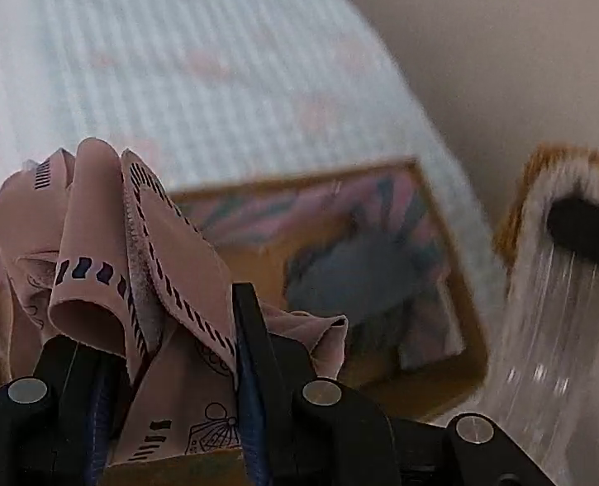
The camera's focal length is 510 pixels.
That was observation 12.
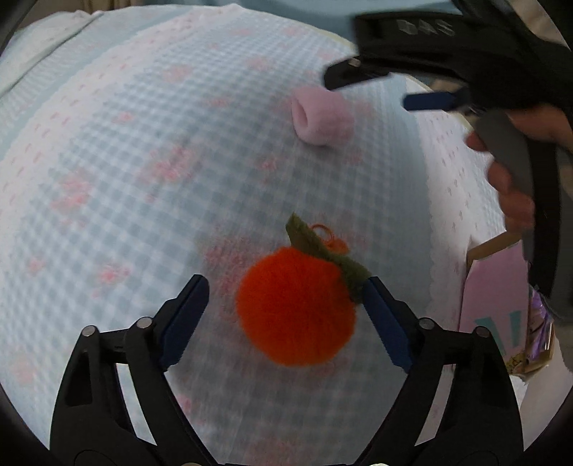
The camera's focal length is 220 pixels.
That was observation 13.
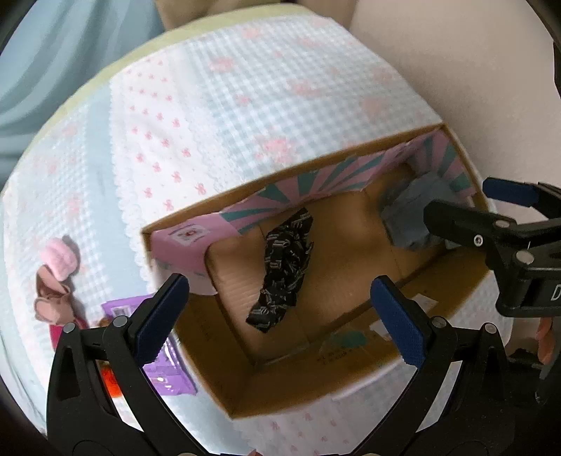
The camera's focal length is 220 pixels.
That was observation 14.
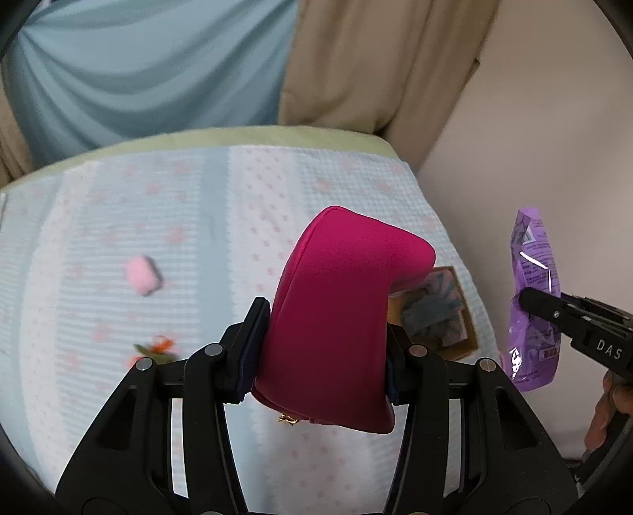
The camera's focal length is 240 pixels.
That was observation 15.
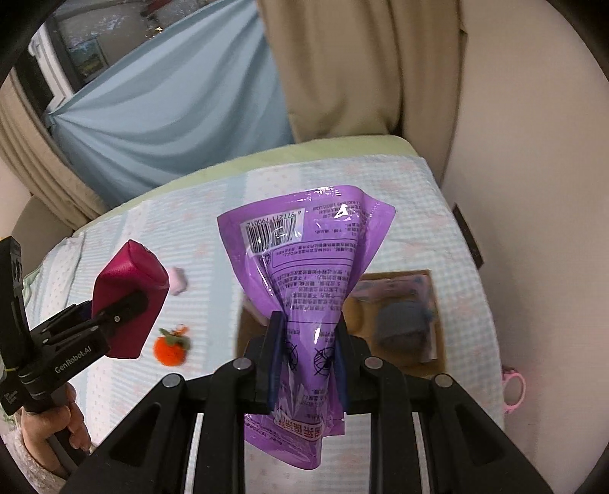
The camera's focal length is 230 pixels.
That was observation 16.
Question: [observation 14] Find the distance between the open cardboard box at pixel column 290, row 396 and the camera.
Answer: 12.7 centimeters.

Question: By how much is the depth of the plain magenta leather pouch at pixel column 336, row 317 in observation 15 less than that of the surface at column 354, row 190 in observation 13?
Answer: 9.3 centimeters.

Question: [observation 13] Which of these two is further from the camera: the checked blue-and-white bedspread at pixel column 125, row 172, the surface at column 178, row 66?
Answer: The surface at column 178, row 66.

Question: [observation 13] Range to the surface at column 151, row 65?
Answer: 17.6 centimeters.

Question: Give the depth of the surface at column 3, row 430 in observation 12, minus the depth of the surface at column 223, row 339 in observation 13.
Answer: -5.0 centimeters.

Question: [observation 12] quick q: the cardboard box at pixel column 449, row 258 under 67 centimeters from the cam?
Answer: Yes.

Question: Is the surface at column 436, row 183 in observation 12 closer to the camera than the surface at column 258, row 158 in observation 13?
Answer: No.

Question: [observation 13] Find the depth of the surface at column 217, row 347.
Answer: 10.6 centimeters.

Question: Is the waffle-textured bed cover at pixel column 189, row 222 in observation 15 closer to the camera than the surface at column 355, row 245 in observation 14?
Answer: No.

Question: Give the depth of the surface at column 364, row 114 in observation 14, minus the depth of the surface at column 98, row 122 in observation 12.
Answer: -8.8 centimeters.

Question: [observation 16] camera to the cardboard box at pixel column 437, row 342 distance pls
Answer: 28.2 centimeters.

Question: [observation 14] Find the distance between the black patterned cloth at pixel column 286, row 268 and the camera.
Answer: 19.0 centimeters.

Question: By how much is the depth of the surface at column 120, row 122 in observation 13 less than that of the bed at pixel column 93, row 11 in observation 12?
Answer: 24.3 centimeters.

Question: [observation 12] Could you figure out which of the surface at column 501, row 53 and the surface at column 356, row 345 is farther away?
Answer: The surface at column 501, row 53.

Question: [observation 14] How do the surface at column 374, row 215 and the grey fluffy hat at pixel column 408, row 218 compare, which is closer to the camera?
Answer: The grey fluffy hat at pixel column 408, row 218.

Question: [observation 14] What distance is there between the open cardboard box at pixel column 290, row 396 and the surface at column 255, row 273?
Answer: 12.4 centimeters.

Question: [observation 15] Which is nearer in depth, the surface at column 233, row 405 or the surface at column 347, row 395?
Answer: The surface at column 347, row 395.

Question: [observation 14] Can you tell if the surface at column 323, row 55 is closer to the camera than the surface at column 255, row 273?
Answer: No.

